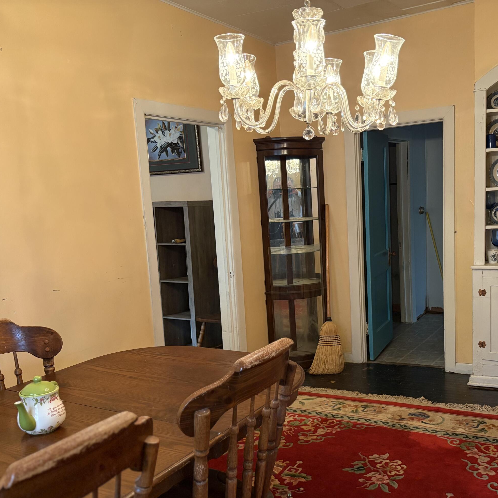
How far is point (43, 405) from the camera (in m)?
1.775
